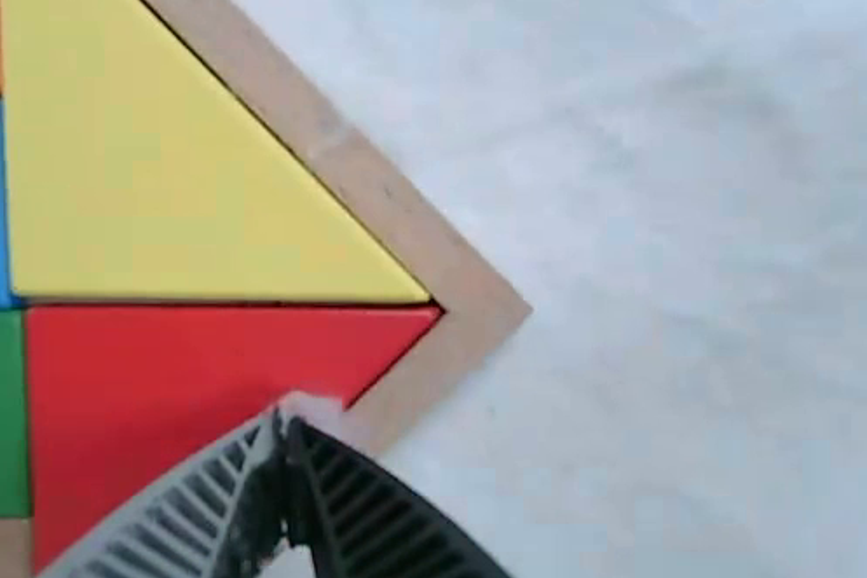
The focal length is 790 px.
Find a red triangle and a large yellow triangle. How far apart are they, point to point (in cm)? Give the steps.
Red triangle: at (136, 386), depth ≈ 14.5 cm
Large yellow triangle: at (150, 191), depth ≈ 14.0 cm
Gap across the image ≈ 3.5 cm
Depth gap = 14.5 - 14.0 = 0.5 cm
Distance = √(gap across the image² + depth gap²) = √(3.5² + 0.5²) = 3.5 cm
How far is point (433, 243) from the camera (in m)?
0.137
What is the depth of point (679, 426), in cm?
13.6
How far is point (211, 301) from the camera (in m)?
0.142
